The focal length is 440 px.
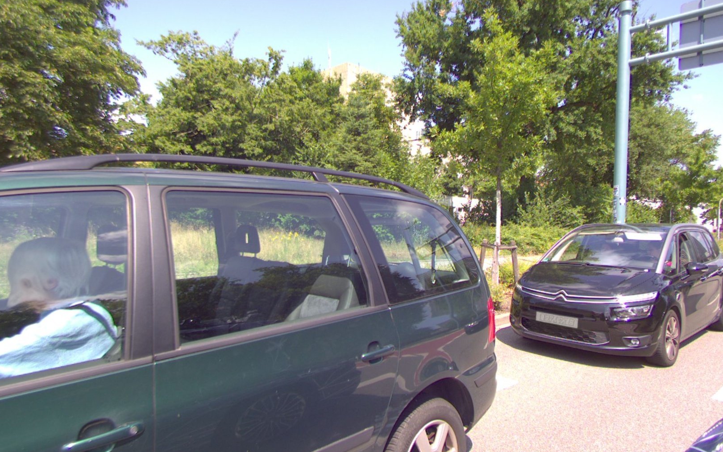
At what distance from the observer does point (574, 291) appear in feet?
16.9

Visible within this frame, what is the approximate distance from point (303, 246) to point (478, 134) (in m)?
7.34

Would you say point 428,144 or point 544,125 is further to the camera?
point 544,125

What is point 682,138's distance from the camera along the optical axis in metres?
37.5

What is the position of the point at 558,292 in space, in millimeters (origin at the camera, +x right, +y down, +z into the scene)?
(2312, 755, 5271)

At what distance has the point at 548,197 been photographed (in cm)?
2453

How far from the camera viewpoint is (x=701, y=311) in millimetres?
5805

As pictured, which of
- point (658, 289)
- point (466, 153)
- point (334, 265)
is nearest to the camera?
point (334, 265)

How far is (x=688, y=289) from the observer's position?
555 centimetres

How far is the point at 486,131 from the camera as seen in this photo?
28.6ft

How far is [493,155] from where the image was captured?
9005mm

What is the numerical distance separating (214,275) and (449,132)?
6511 mm

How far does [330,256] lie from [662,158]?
40183mm

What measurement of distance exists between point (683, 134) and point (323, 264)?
43039 millimetres

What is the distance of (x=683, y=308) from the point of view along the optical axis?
17.5 feet

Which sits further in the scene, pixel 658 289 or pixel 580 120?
pixel 580 120

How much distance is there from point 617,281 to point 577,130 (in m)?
20.8

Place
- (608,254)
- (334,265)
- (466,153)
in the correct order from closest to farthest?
(334,265) < (608,254) < (466,153)

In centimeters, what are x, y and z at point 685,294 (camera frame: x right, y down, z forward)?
(387, 79, 543)

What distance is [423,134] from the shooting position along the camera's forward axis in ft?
30.4

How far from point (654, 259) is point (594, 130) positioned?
19.0 m

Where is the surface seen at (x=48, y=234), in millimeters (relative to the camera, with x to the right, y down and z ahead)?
(-1063, 29, 1470)

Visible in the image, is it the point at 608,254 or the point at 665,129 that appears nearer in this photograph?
the point at 608,254
